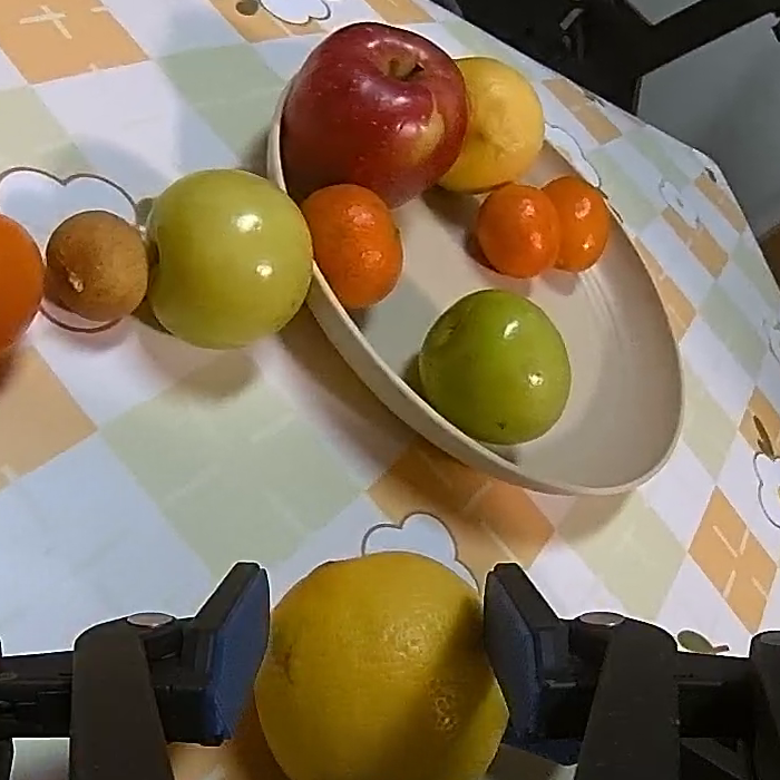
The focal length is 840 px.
For a two-finger grasp, how wide is the dark apple at x=373, y=109? Measure in mm.
Answer: Approx. 58mm
which one closer to camera, the dark apple at x=373, y=109 or the beige shallow plate?
Answer: The dark apple
